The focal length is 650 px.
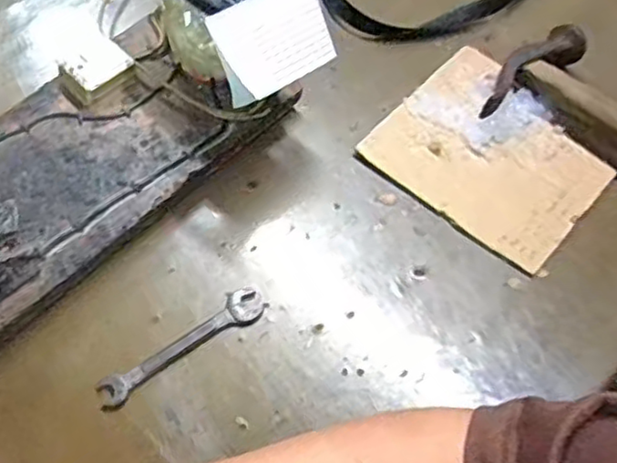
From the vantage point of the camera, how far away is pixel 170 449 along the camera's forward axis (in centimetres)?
39.7

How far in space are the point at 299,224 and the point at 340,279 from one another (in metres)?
0.05

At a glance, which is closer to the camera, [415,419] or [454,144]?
[415,419]

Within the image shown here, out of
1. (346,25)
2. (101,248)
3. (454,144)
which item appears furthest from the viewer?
(346,25)

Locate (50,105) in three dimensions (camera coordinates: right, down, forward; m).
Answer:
(-0.202, -0.100, 0.485)

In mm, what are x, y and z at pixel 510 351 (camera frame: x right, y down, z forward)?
(130, 79, 462)

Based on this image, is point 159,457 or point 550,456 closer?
point 550,456

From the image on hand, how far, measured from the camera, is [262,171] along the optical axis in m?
0.51

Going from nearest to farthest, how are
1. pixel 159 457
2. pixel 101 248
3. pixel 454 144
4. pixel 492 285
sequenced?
pixel 159 457 → pixel 101 248 → pixel 492 285 → pixel 454 144

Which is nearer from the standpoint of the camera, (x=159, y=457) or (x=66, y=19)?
(x=159, y=457)

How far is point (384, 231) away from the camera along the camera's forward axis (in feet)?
1.63

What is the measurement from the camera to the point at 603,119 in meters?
0.55

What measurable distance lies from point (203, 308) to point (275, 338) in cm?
5.4

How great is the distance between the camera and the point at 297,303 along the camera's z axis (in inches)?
18.21

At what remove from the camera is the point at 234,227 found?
483 mm

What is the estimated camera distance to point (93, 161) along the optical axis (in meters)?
0.47

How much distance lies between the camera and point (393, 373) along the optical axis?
1.478 feet

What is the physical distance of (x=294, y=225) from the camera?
0.49 m

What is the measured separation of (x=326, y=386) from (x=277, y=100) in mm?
220

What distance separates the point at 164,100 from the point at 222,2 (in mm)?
100

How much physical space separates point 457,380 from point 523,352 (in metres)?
0.05

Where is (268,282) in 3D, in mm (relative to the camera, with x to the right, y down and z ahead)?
(-30, 36, 467)

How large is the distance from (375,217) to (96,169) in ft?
0.69
